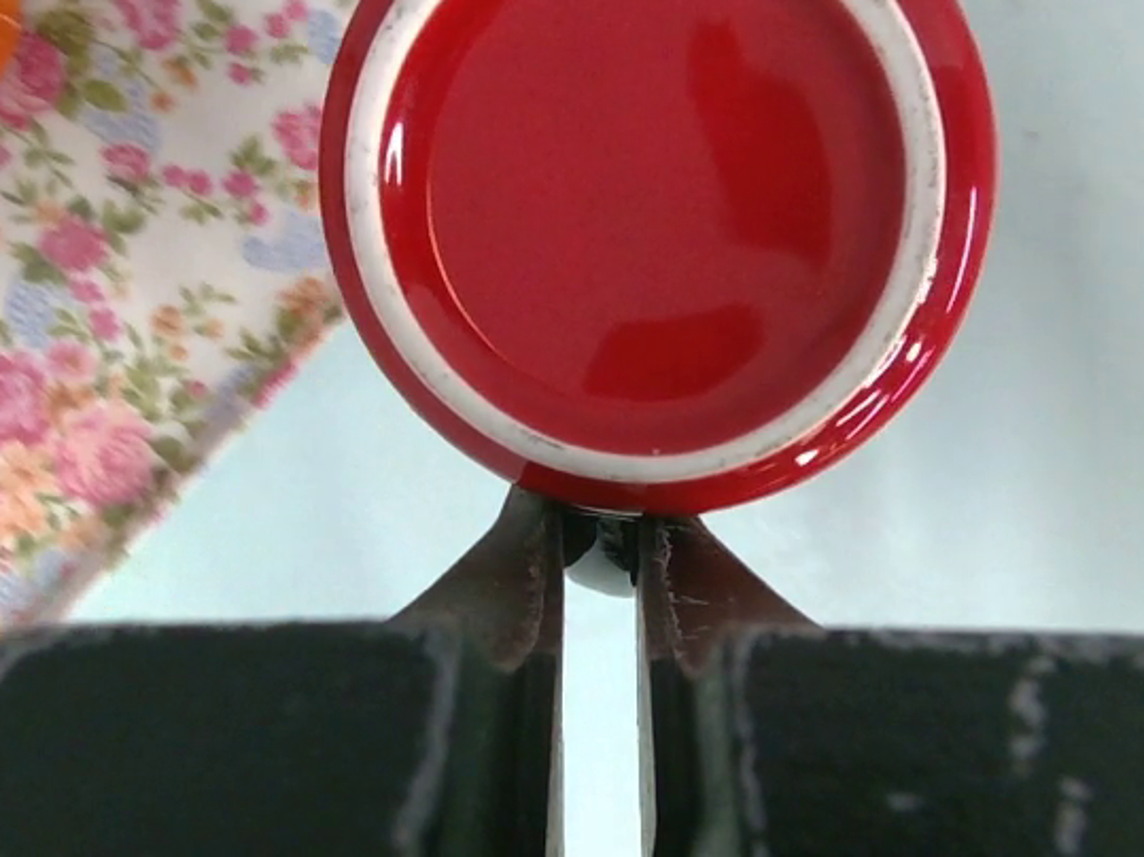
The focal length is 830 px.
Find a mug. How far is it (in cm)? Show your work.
Position in the image: (659, 130)
Opposite edges: (321, 186), (992, 186)
Apparent size = 992 - 321 = 671 px
Physical size ≈ 8.1 cm
Depth = focal length · physical size / apparent size = 830 · 8.1 / 671 = 10.0 cm
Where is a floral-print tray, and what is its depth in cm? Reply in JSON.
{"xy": [134, 289], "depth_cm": 25.5}
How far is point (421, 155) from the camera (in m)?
0.103
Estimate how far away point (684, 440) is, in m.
0.104
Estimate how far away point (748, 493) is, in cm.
10.5
